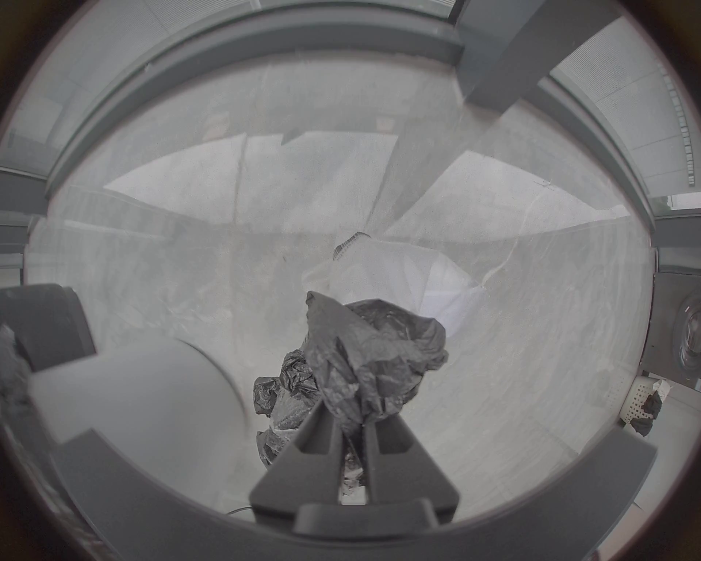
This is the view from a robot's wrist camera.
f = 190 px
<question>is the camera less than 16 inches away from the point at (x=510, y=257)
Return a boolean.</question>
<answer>true</answer>
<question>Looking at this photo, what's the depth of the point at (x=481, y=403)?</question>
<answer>8.1 inches</answer>
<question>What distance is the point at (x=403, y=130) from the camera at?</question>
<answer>6.8 inches</answer>
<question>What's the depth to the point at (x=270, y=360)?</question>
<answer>7.5 inches</answer>
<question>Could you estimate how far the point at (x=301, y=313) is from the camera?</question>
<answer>7.4 inches</answer>
